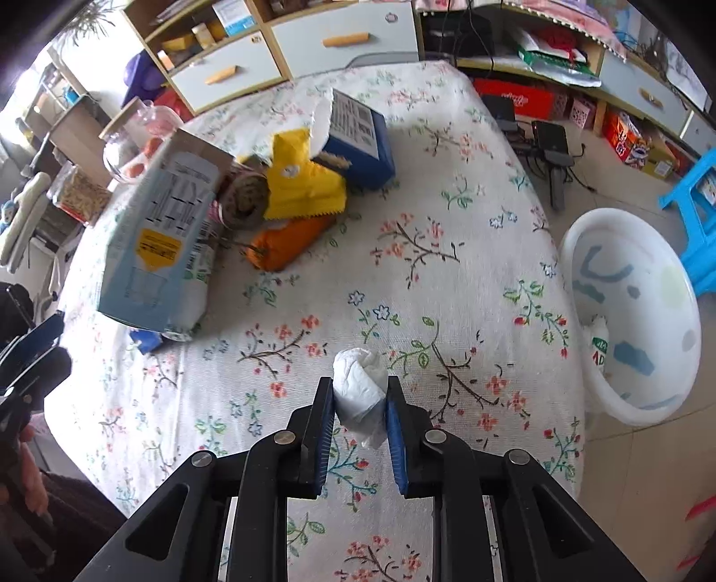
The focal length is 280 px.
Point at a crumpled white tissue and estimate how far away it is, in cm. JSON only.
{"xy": [360, 394], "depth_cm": 10.3}
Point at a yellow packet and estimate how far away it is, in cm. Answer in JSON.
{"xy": [304, 179], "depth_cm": 18.8}
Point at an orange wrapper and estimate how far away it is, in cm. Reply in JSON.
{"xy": [291, 244], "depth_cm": 17.4}
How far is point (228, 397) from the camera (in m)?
0.160
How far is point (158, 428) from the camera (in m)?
0.163
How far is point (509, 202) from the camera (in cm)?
16.5
